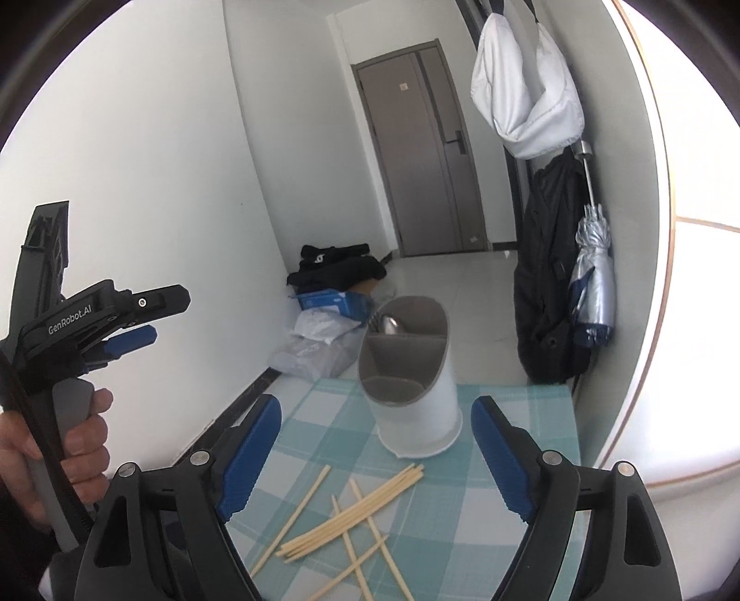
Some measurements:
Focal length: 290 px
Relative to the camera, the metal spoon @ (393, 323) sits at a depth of 35.2 cm.
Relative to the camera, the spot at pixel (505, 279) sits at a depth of 174.4 cm.
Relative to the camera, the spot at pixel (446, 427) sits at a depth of 31.4 cm.
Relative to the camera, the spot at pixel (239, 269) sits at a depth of 115.2 cm.
